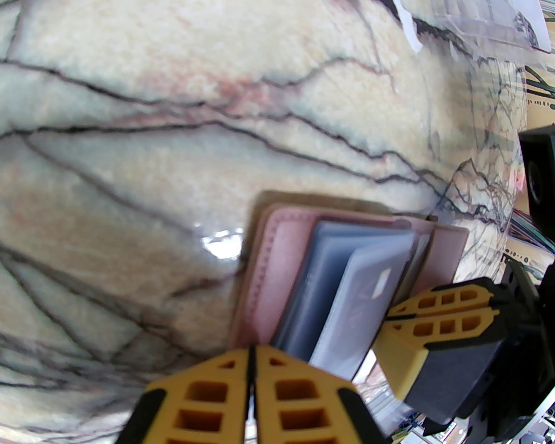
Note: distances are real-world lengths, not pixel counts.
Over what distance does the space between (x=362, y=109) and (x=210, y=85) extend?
0.052 m

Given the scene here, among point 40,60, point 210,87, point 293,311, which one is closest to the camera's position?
point 40,60

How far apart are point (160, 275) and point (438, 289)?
5.36 inches

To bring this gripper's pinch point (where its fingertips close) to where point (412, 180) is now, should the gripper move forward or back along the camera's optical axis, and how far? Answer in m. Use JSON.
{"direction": "forward", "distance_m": 0.022}

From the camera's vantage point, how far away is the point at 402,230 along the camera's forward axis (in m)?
0.101

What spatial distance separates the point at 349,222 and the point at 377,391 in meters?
0.210

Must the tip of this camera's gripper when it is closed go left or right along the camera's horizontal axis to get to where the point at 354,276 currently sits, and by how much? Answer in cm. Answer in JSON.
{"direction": "right", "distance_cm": 3.8}

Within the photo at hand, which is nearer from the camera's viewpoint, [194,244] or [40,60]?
[40,60]

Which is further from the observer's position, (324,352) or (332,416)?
(324,352)

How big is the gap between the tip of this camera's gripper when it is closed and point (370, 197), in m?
0.072

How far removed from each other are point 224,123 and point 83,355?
73mm

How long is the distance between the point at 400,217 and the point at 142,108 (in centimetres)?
10.2

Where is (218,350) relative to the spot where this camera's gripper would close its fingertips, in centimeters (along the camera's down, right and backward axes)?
(-0.1, -0.6, 0.5)

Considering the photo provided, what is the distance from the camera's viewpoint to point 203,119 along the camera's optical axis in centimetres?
6.2

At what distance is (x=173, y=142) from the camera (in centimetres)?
6.1

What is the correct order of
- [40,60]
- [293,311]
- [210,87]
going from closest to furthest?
1. [40,60]
2. [210,87]
3. [293,311]

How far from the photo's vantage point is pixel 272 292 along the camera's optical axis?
0.081m

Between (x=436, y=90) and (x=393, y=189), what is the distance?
2.32 inches

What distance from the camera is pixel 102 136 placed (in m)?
0.052

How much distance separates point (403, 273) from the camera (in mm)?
117

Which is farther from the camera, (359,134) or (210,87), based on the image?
(359,134)

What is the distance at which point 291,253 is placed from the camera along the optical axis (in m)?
0.080

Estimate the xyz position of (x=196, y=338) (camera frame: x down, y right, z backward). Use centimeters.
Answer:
(3.8, -1.7, -8.1)

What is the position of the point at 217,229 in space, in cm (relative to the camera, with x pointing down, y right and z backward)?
(0.4, -0.9, -7.3)

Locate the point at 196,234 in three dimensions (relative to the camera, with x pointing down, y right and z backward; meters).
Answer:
(0.005, -0.013, -0.070)

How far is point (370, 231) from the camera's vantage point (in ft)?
0.290

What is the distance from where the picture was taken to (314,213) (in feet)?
0.263
